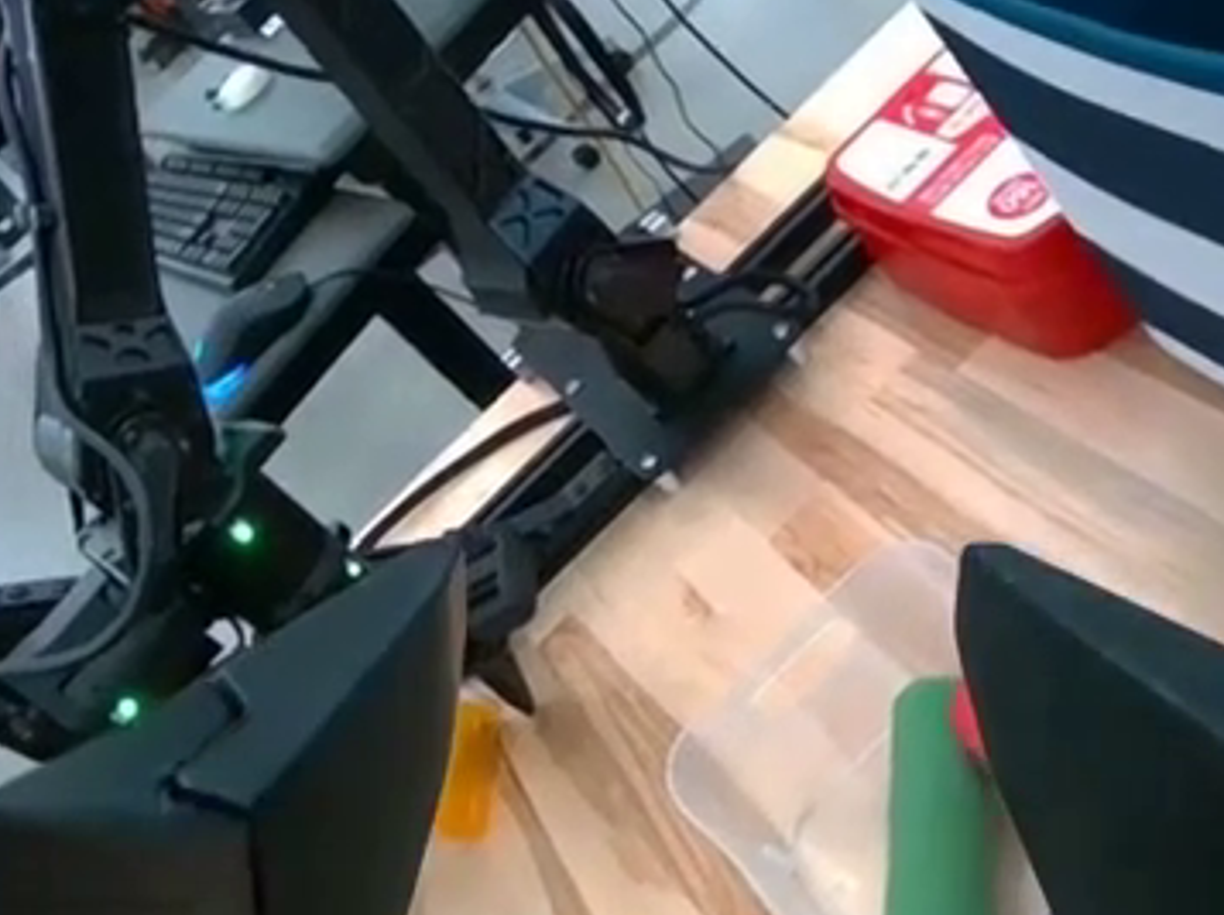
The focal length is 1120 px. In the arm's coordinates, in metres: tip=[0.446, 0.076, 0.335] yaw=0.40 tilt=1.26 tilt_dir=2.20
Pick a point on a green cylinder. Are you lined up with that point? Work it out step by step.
Green cylinder: at (937, 906)
Spot straight below the gripper: below the image
Offset right in the image ≈ -0.089 m
Offset up in the image ≈ 0.095 m
Image right, in the arm's axes = (cos(yaw), sin(yaw)) = (cos(0.40), sin(0.40)) = (0.921, 0.389)
Image up, in the arm's axes = (-sin(yaw), cos(yaw)) = (-0.389, 0.921)
Move = offset right × image right + offset up × image up = -0.089 × (0.921, 0.389) + 0.095 × (-0.389, 0.921) = (-0.119, 0.053) m
Target = tip + move = (0.446, 0.076) + (-0.119, 0.053) = (0.327, 0.129) m
Length of the move = √((-0.119)² + 0.053²) = 0.130 m
Lined up (within 0.02 m)? 0.130 ≥ 0.02, so no
